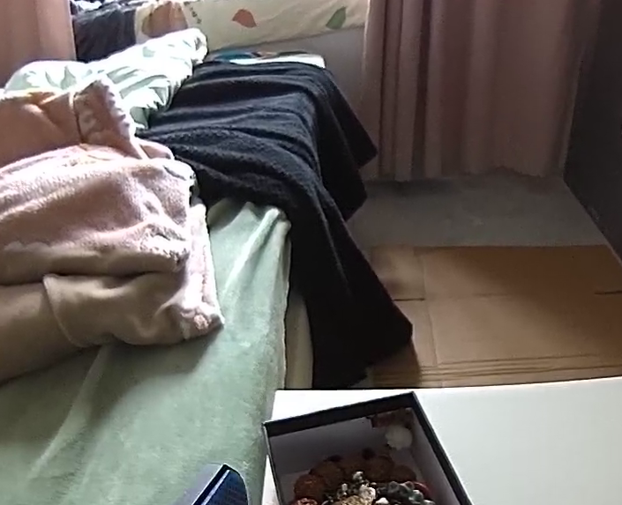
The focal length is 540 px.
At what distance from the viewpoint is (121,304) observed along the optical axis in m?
0.470

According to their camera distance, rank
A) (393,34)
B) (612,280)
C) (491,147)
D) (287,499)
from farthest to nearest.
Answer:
(491,147) > (393,34) > (612,280) > (287,499)

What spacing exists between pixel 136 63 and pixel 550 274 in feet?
3.716

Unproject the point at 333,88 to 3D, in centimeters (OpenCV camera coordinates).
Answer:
(3.6, -37.7, 122.1)

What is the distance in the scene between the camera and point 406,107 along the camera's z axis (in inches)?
60.42

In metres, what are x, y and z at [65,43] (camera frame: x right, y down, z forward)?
(-0.845, -0.679, 1.570)

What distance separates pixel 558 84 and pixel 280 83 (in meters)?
0.873

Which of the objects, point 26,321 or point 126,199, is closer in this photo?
point 26,321

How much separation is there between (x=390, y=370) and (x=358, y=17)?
42.13 inches

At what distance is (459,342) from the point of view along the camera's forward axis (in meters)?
1.081

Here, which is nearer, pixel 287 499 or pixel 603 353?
pixel 287 499

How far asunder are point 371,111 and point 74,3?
3.983 feet

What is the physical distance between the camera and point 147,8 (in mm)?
1589

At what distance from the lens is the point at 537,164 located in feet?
5.294

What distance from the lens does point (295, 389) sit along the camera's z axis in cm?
68.8

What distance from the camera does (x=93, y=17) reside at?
1603 millimetres

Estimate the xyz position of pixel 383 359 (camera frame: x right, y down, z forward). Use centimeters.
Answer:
(13.7, 20.5, 102.8)

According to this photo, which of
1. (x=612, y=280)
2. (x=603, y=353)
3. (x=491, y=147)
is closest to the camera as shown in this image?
(x=603, y=353)

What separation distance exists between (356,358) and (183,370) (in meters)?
0.559

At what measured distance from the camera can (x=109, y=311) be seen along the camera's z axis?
46.2 centimetres

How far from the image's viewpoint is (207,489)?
98 mm

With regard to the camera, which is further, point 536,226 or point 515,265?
point 536,226

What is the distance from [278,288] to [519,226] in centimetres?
106.6
